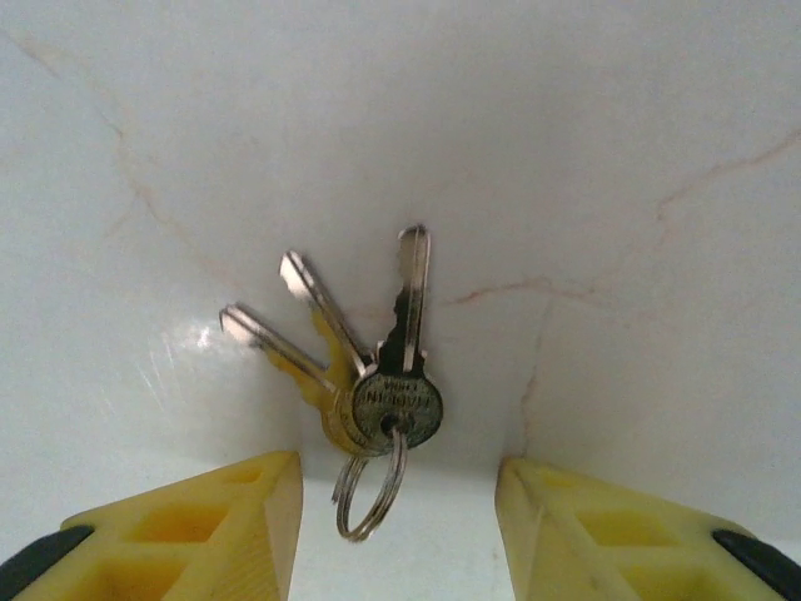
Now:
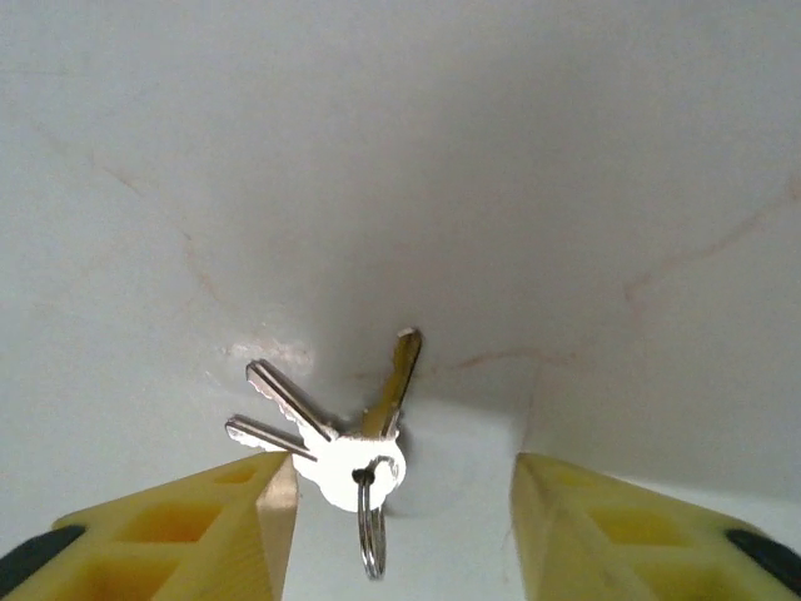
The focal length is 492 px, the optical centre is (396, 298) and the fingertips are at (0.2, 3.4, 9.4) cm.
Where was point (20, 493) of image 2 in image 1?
out of view
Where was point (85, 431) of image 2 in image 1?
out of view
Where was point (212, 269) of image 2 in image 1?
[151, 179]
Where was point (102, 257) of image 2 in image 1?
[3, 158]
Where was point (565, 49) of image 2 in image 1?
out of view
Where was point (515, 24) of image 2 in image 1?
out of view
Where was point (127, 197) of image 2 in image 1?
[35, 76]
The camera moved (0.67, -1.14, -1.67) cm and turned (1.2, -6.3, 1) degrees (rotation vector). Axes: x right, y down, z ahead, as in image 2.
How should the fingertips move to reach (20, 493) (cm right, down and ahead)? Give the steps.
Same point in image 1: out of view, so can't triangulate
Estimated depth ≈ 13.9 cm
Right of the camera ≈ -10.8 cm
Down from the camera ≈ 5.6 cm
Offset = (right, down, depth) − fingertips = (-10.8, 5.6, 13.9) − (0.2, 3.4, 9.4) = (-11.0, 2.2, 4.5) cm
Between the fingers? no
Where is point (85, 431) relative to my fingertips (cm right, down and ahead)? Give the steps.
Same point in image 1: out of view, so can't triangulate
Estimated depth ≈ 12.4 cm
Right of the camera = (x − centre x) × depth ÷ focal length = (85 − 396) × 12.4 ÷ 492 = -7.8 cm
Down from the camera = (y − centre y) × depth ÷ focal length = (431 − 298) × 12.4 ÷ 492 = 3.4 cm
Offset = (right, down, depth) − fingertips = (-7.8, 3.4, 12.4) − (0.2, 3.4, 9.4) = (-8.0, 0.0, 3.0) cm
Between the fingers? no
